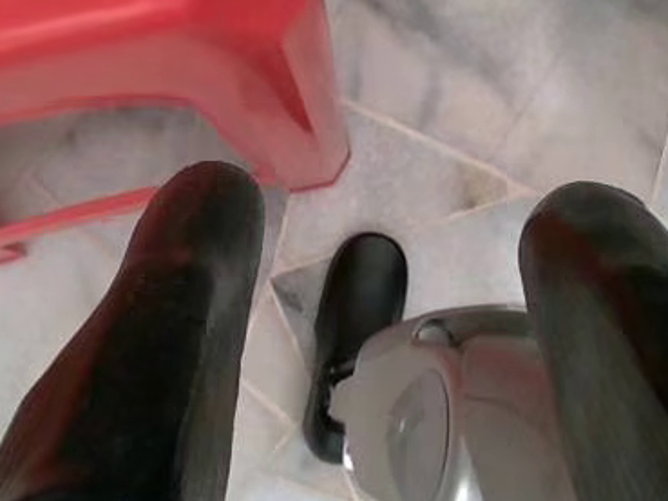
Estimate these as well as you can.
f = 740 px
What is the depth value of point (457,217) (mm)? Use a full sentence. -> Point (457,217) has a depth from the camera of 658 mm.
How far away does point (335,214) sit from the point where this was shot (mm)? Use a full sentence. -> Relative to the camera, point (335,214) sits at a depth of 651 mm.
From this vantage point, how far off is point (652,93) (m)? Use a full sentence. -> Along the camera's viewing axis, point (652,93) is 0.665 m out.
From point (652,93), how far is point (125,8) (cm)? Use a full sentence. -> The estimated distance from point (125,8) to point (652,93) is 59.8 cm.
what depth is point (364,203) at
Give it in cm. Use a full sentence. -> From the lens, point (364,203) is about 65.2 cm away.
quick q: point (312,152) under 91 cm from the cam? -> yes
